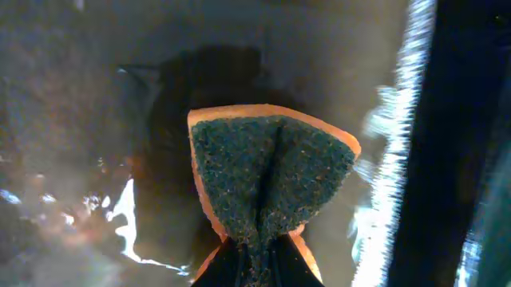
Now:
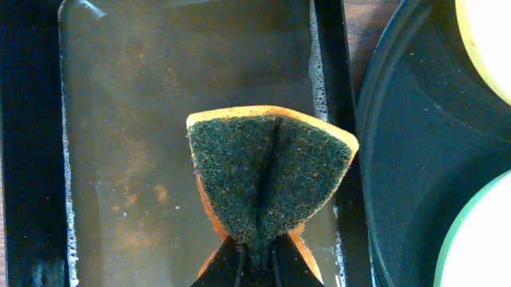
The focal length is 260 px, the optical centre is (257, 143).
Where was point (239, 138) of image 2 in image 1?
moved
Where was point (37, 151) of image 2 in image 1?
out of view
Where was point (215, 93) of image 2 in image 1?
[322, 49]
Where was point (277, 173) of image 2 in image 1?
moved
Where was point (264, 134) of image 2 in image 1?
moved
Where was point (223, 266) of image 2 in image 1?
on the gripper
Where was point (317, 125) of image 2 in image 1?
moved
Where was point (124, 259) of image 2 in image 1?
[143, 277]
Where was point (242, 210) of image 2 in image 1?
moved
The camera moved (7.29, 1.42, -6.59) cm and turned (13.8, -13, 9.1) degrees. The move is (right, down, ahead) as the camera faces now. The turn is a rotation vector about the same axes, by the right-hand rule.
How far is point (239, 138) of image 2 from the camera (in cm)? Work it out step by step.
In image 1: it moved, so can't triangulate
Depth: about 7.7 cm
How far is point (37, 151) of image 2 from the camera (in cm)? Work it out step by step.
In image 1: out of view, so can't triangulate
Depth: about 15.3 cm
